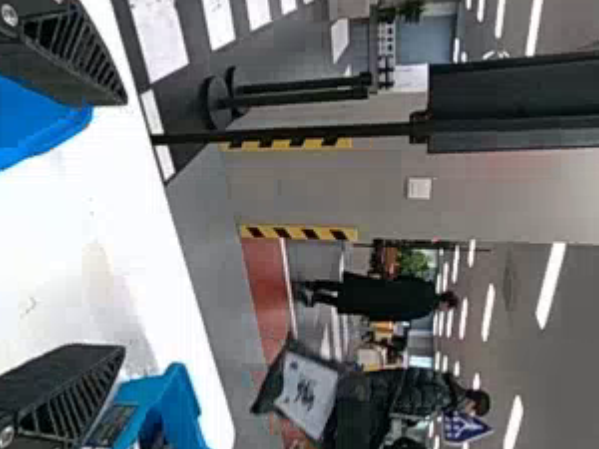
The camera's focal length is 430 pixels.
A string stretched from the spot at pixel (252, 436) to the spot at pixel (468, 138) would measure 251 cm.
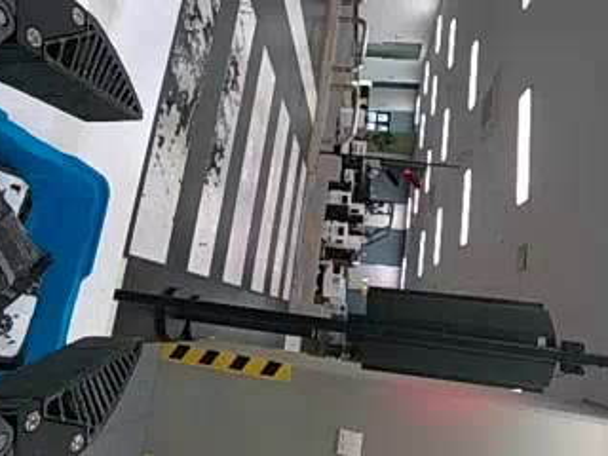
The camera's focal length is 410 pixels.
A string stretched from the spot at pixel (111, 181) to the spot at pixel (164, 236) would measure 181 cm.
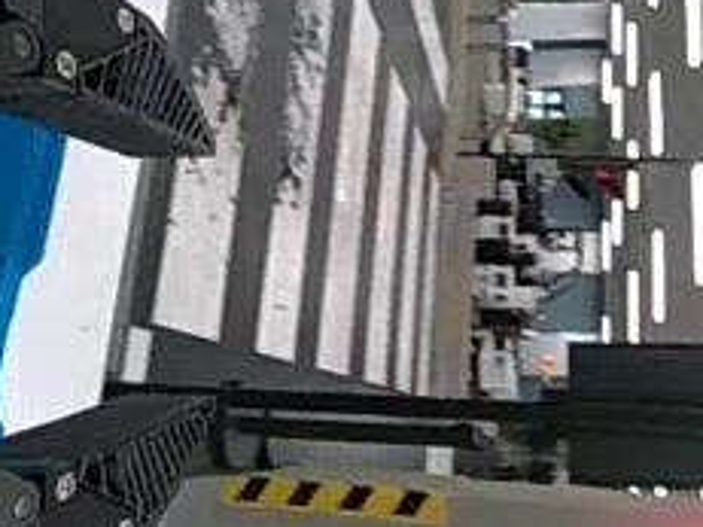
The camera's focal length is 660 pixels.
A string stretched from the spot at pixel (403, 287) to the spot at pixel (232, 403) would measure 365 cm.
